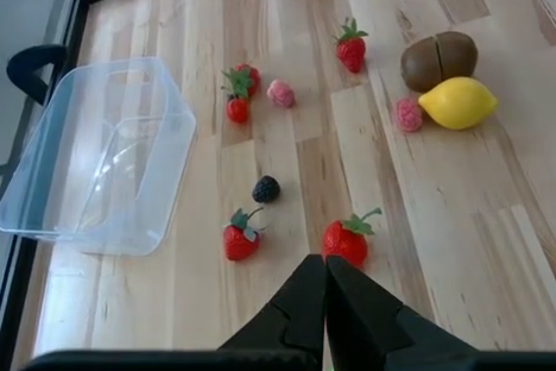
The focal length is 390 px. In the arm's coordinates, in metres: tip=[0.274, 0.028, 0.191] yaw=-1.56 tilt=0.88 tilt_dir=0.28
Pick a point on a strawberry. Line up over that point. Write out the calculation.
Strawberry: pixel (352, 45)
Spot straight below the gripper: (395, 356)
Offset right in the picture ≈ -0.004 m
Offset up in the picture ≈ 0.286 m
Picture right, in the arm's axes = (cos(yaw), sin(yaw)) = (cos(-1.56), sin(-1.56)) = (0.011, -1.000)
Picture up, in the arm's axes = (-sin(yaw), cos(yaw)) = (1.000, 0.011)
Move = offset right · picture right + offset up · picture up = -0.004 · (0.011, -1.000) + 0.286 · (1.000, 0.011) = (0.286, 0.007) m
Target = tip + move = (0.274, 0.028) + (0.286, 0.007) = (0.560, 0.035) m
Length of the move = √(0.286² + 0.007²) = 0.286 m
Already lined up (within 0.02 m)? 0.286 ≥ 0.02, so no
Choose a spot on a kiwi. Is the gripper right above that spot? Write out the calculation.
Kiwi: pixel (438, 60)
Spot straight below the gripper: (395, 356)
Offset right in the picture ≈ 0.069 m
Offset up in the picture ≈ 0.230 m
Picture right, in the arm's axes = (cos(yaw), sin(yaw)) = (cos(-1.56), sin(-1.56)) = (0.011, -1.000)
Picture up, in the arm's axes = (-sin(yaw), cos(yaw)) = (1.000, 0.011)
Move = offset right · picture right + offset up · picture up = 0.069 · (0.011, -1.000) + 0.230 · (1.000, 0.011) = (0.231, -0.066) m
Target = tip + move = (0.274, 0.028) + (0.231, -0.066) = (0.505, -0.038) m
Length of the move = √(0.231² + (-0.066)²) = 0.240 m
Lined up (within 0.02 m)? 0.240 ≥ 0.02, so no
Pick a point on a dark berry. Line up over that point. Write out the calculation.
Dark berry: pixel (266, 190)
Spot straight below the gripper: (395, 356)
Offset right in the picture ≈ -0.095 m
Offset up in the picture ≈ 0.143 m
Picture right, in the arm's axes = (cos(yaw), sin(yaw)) = (cos(-1.56), sin(-1.56)) = (0.011, -1.000)
Picture up, in the arm's axes = (-sin(yaw), cos(yaw)) = (1.000, 0.011)
Move = offset right · picture right + offset up · picture up = -0.095 · (0.011, -1.000) + 0.143 · (1.000, 0.011) = (0.142, 0.097) m
Target = tip + move = (0.274, 0.028) + (0.142, 0.097) = (0.416, 0.125) m
Length of the move = √(0.142² + 0.097²) = 0.172 m
Already lined up (within 0.02 m)? 0.172 ≥ 0.02, so no
